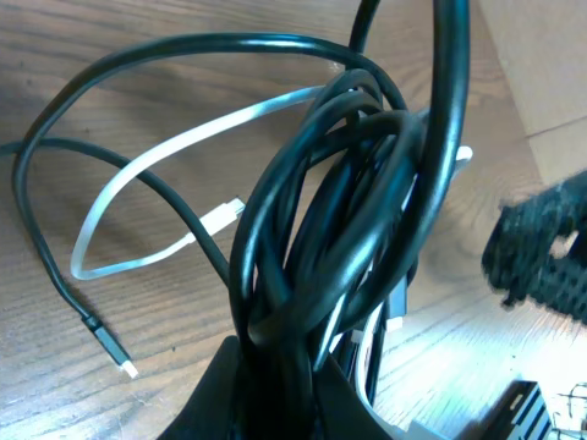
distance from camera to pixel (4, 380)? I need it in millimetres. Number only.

187

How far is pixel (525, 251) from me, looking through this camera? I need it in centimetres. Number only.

8.2

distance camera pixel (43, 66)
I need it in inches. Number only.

9.2

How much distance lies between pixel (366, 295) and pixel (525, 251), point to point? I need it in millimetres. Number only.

33

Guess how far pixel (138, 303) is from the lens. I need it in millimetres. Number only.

238

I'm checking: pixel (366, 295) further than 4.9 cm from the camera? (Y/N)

Y

